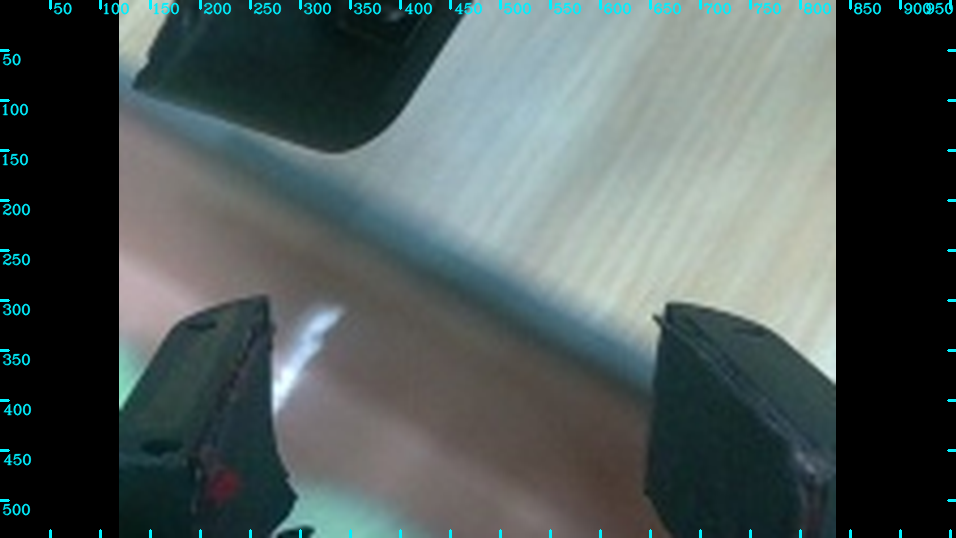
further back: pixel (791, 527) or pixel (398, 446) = pixel (398, 446)
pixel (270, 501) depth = 94mm
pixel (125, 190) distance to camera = 194mm
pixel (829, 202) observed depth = 229mm
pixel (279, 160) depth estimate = 140mm
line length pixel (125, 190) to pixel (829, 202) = 161mm
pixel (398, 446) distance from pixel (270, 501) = 112mm
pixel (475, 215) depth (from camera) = 232mm
